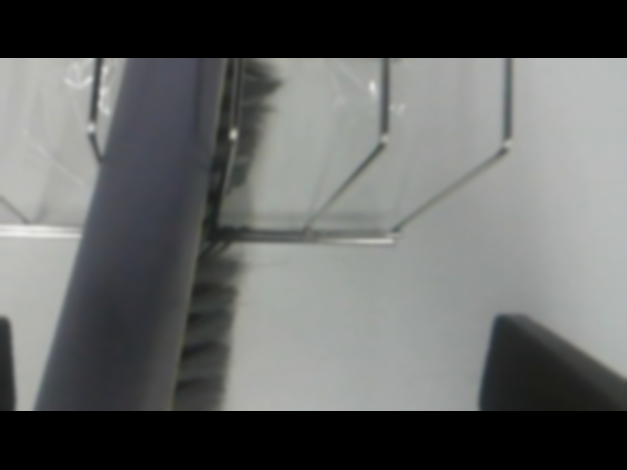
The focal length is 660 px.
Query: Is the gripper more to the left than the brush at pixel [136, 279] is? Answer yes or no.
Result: No.
